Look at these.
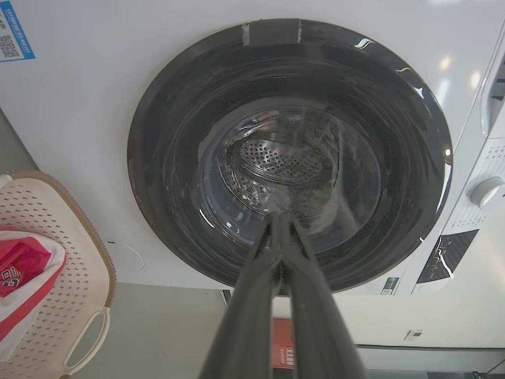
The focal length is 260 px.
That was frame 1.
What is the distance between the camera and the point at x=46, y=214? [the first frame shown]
43.1 centimeters

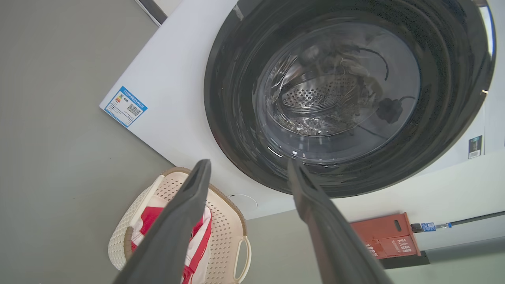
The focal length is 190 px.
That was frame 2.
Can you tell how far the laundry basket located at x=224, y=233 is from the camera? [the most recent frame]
55.9 centimeters

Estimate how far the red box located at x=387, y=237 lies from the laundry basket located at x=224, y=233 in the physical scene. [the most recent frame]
132.0 centimeters

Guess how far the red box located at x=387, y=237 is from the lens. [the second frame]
130.2 centimeters

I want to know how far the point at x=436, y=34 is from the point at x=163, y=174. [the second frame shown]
54.0 centimeters

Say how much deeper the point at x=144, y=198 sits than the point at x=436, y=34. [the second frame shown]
9.5 centimeters

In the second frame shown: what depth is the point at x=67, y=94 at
44.8 centimeters

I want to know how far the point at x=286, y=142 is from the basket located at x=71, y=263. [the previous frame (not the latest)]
43.8 centimeters

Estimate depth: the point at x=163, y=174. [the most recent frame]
42.4 centimeters

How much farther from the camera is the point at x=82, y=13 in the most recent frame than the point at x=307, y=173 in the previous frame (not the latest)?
10.3 centimeters

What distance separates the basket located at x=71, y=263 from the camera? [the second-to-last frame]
49.4 centimeters

